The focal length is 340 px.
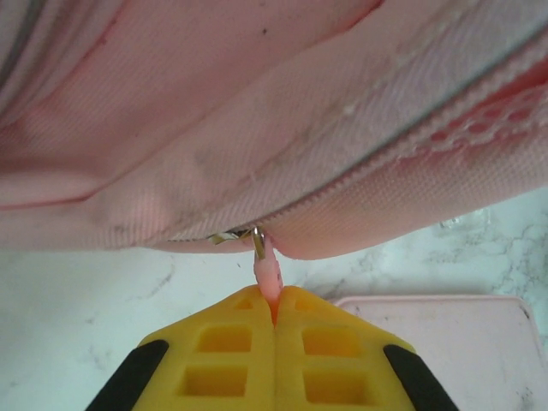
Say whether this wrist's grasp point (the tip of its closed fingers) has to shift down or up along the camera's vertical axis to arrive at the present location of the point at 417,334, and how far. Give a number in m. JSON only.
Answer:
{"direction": "down", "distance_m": 0.048}

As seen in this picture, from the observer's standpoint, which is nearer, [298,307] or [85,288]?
[298,307]

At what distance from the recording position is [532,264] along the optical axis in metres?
0.35

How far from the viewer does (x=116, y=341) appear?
0.17 metres

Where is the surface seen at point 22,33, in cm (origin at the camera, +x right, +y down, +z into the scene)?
(-8.2, -5.6, 10.9)

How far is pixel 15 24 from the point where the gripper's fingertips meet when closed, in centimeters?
12.7

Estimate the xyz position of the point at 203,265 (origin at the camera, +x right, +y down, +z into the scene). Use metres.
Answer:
(-0.041, 0.036, 0.203)

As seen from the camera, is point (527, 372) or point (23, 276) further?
point (527, 372)

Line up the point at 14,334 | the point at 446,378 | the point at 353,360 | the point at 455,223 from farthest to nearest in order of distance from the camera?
the point at 455,223
the point at 446,378
the point at 14,334
the point at 353,360

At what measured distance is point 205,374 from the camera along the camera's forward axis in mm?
60

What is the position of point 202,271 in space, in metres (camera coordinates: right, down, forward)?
(-0.041, 0.039, 0.201)

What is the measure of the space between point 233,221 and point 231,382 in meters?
0.04

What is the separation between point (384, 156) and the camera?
0.07m

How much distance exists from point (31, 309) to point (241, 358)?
15.0 centimetres

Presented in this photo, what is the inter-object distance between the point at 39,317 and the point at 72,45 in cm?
12.6

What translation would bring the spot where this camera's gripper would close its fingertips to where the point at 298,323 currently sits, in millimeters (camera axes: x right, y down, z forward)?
(4, -9, -21)

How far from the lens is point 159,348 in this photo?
6.3cm

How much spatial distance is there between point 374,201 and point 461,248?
277 mm

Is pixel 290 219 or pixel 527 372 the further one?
pixel 527 372

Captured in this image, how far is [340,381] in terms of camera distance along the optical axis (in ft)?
0.20

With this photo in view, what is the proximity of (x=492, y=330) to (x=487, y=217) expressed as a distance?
0.14 m

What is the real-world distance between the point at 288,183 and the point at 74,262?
5.82 inches

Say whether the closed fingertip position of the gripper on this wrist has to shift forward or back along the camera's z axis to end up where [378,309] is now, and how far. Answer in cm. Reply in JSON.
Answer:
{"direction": "forward", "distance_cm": 11.5}

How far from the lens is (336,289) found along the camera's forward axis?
0.778 feet

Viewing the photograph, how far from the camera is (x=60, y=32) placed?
10.9 cm

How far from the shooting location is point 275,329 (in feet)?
0.23

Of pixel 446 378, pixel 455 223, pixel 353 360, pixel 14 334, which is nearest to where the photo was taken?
pixel 353 360
